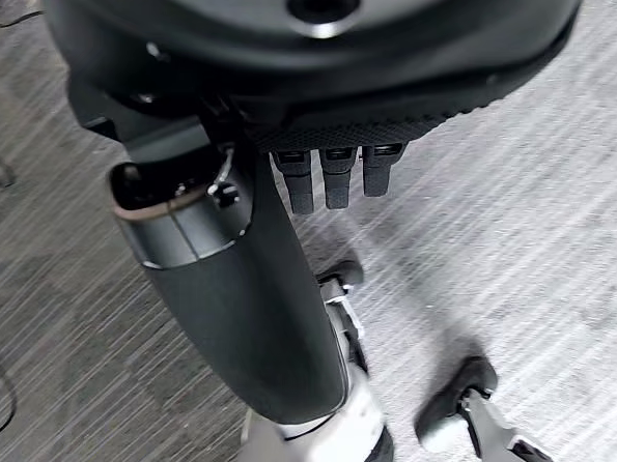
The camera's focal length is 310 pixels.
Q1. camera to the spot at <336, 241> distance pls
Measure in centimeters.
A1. 58.3

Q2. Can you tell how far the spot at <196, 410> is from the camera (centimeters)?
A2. 59.4

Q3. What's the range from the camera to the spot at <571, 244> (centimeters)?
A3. 56.0

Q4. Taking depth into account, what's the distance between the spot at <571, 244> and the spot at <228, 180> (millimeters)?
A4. 695

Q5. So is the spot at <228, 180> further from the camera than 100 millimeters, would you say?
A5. No

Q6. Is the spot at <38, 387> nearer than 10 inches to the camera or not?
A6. No

